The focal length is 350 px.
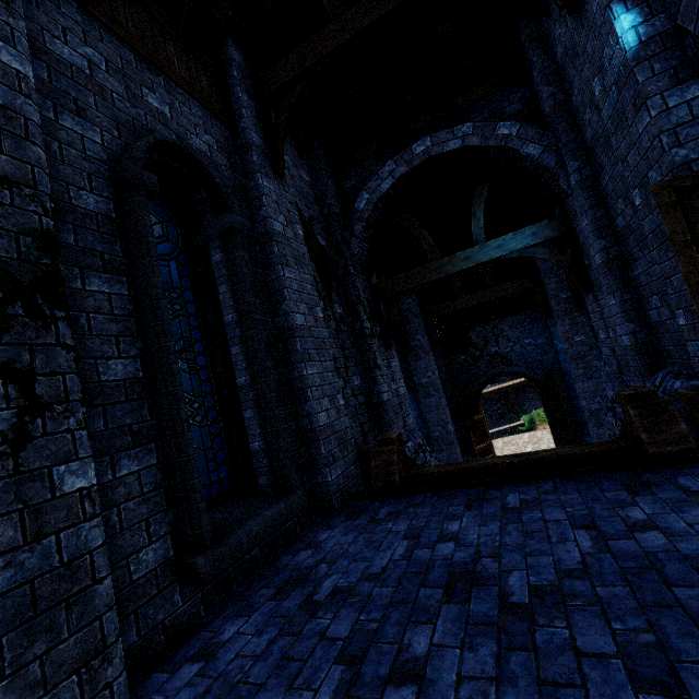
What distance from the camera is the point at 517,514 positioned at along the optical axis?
337 cm

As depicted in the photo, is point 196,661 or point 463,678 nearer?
point 463,678

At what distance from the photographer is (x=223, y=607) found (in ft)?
9.89

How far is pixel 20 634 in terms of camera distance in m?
1.77

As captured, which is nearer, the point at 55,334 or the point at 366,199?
the point at 55,334

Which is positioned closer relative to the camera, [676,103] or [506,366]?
[676,103]

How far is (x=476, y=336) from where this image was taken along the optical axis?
1585 centimetres

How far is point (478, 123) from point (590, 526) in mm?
7245

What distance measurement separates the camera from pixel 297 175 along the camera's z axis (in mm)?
7348

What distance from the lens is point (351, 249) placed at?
8.05 meters

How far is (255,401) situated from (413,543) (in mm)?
2285

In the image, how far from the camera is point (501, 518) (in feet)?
11.1

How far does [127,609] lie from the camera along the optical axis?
2.47 m

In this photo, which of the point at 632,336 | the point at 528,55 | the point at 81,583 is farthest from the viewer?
the point at 528,55

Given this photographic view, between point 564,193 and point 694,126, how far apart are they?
3.77 metres

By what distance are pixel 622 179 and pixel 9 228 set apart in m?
6.93

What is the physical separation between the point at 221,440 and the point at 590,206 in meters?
6.98

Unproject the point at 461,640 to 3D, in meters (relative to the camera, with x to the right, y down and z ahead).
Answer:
(0.65, 1.68, 2.01)

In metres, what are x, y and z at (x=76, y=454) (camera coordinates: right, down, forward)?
(-1.72, 0.66, 2.20)

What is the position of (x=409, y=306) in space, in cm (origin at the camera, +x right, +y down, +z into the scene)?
(235, -170, 1377)

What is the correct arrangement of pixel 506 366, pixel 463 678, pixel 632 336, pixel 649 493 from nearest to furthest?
pixel 463 678 → pixel 649 493 → pixel 632 336 → pixel 506 366

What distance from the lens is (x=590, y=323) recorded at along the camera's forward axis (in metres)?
11.6

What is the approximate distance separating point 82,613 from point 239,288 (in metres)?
3.22
